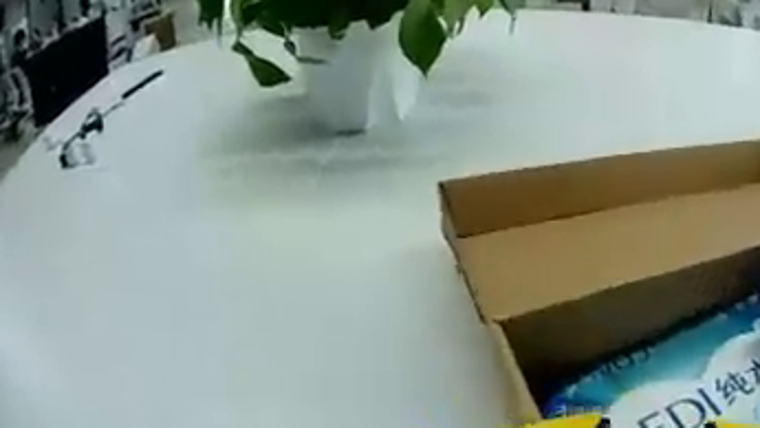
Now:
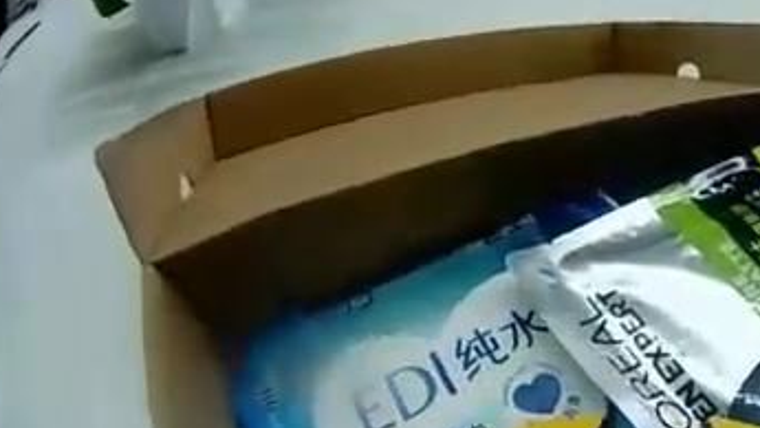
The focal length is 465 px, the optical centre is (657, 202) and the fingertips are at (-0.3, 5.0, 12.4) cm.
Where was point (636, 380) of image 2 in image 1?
out of view
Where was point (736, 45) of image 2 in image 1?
out of view
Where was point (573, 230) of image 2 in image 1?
out of view
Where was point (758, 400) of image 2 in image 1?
out of view
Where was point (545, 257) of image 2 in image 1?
out of view
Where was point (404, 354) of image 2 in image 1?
[678, 390]
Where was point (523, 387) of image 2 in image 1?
out of view
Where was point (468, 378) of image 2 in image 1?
[728, 404]
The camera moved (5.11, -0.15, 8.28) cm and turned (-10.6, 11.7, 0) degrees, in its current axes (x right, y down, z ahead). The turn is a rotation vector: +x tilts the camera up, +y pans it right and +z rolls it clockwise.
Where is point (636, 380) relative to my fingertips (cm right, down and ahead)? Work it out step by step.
Match in image 1: out of view, so can't triangulate
Depth by eye ≈ 13.3 cm
Right of the camera ≈ -0.6 cm
Down from the camera ≈ 5.4 cm
From the fingertips = (right, down, depth) - fingertips = (-0.6, 5.4, 13.3) - (-0.3, 5.0, 12.4) = (-0.3, 0.4, 0.9) cm
Between the fingers? maybe
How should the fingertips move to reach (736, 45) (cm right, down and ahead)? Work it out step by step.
Match in image 1: out of view, so can't triangulate
Depth by eye ≈ 26.9 cm
Right of the camera ≈ 4.8 cm
Down from the camera ≈ -9.6 cm
From the fingertips = (right, down, depth) - fingertips = (4.8, -9.6, 26.9) - (-0.3, 5.0, 12.4) = (5.1, -14.6, 14.5) cm
Between the fingers? no
